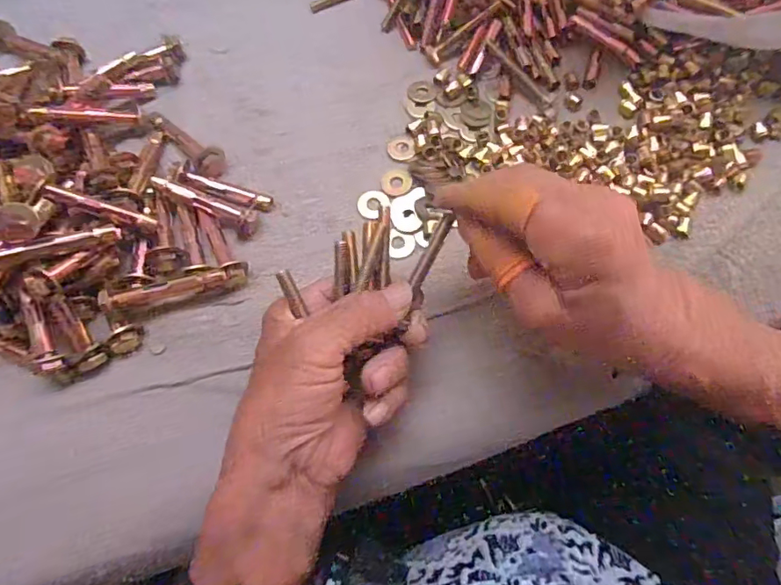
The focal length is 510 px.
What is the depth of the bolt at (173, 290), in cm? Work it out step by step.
Edge pixels: (98, 306), (248, 271)
Actual span ≈ 8.5 cm
Apparent span = √((248 - 98)² + (306 - 271)²) = 154 px
Distance = focal length × actual span / apparent span = 510 × 8.5 / 154 = 28.1 cm
